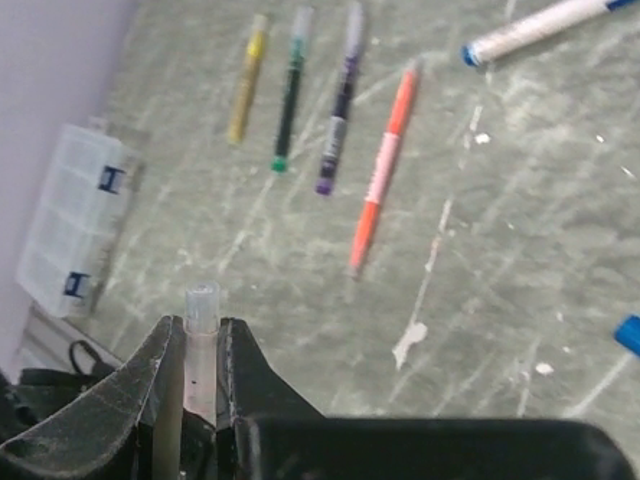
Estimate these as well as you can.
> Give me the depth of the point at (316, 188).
~47.2 cm
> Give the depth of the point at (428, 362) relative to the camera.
~39.1 cm
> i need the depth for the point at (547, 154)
~37.4 cm
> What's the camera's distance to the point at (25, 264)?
~71.4 cm
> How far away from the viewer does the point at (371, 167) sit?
~45.4 cm
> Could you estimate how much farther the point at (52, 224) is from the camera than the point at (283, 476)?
~65.3 cm
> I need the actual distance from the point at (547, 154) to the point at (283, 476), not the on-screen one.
~36.7 cm
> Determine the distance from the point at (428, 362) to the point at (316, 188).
~15.5 cm
